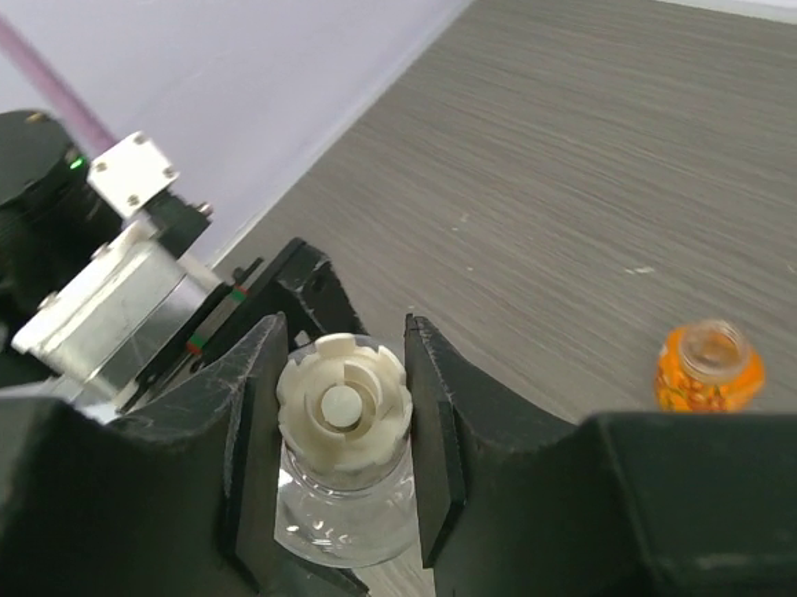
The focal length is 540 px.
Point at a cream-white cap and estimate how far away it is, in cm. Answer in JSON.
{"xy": [343, 403], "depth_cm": 11.6}
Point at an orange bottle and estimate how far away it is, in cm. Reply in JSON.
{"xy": [706, 365], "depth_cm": 34.1}
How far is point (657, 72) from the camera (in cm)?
59.6
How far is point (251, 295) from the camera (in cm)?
20.8
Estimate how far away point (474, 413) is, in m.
0.081
